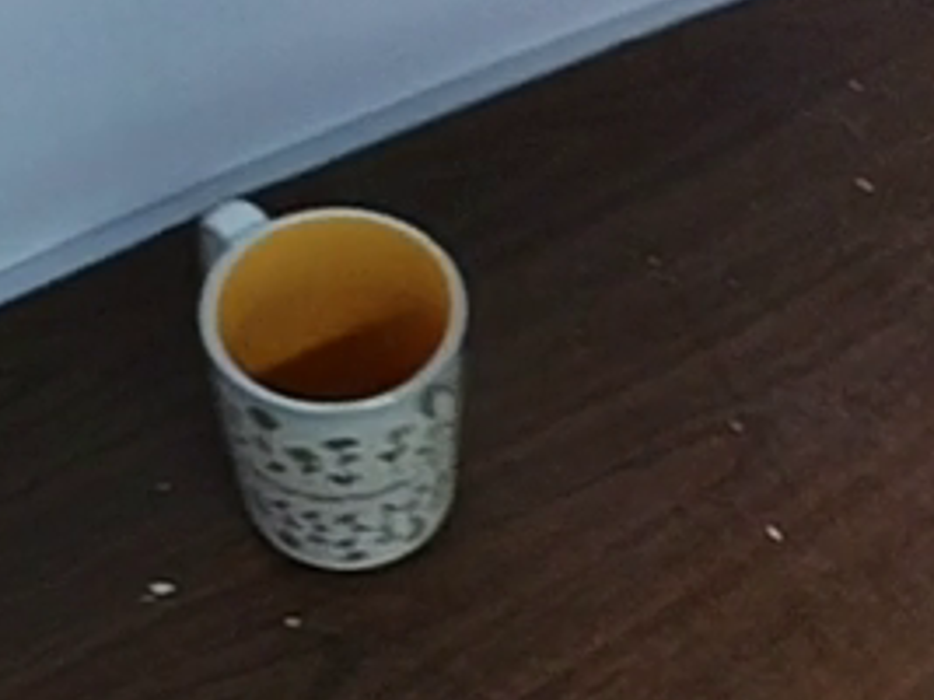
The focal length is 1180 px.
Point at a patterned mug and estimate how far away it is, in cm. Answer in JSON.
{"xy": [327, 306], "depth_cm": 43.9}
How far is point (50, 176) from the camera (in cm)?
55.0
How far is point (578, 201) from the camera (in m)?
0.596
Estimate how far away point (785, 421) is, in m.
0.513
